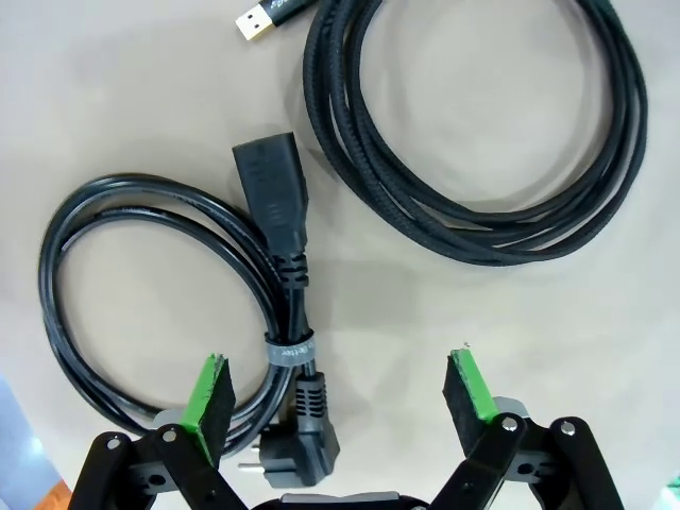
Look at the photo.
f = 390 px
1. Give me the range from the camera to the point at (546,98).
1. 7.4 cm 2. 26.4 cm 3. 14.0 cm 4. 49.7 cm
3
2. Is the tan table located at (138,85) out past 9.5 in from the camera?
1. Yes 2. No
2
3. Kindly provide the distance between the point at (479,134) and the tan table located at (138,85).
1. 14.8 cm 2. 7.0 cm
1
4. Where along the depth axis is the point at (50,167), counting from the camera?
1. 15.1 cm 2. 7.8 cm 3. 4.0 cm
1
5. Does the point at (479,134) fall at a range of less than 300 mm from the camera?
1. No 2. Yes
2
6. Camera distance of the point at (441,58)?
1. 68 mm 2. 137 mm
2
